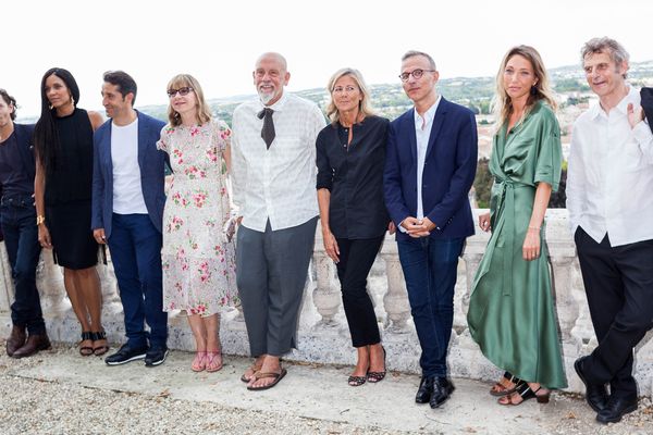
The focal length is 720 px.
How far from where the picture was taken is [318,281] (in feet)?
15.6

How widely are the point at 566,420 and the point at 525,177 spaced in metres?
1.28

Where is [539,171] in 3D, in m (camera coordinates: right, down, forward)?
(1.05, -0.23, 3.55)

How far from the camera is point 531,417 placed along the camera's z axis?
12.4ft

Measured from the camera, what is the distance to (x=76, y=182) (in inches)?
198

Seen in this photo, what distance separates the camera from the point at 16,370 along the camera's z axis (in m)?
5.07

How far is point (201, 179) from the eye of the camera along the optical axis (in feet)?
14.9

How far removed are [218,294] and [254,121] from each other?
115cm

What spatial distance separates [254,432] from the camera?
12.6ft

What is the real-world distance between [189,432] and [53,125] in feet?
7.88

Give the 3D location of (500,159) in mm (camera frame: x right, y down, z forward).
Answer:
(904, -303, 3730)

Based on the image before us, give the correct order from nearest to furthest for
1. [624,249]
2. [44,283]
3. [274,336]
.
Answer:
1. [624,249]
2. [274,336]
3. [44,283]

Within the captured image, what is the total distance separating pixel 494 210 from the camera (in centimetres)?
383

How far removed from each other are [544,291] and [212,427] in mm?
1924

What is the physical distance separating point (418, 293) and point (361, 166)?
769 millimetres

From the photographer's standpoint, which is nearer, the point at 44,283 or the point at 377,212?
the point at 377,212

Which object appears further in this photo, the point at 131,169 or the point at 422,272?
the point at 131,169

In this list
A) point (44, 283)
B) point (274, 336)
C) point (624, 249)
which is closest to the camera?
point (624, 249)

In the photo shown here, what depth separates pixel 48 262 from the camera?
5.66 metres

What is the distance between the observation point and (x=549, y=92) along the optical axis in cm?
364

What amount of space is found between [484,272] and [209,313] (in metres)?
1.84

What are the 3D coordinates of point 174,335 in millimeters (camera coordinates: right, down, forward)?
(-1104, 859, 5211)

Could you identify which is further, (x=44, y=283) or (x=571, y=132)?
(x=44, y=283)
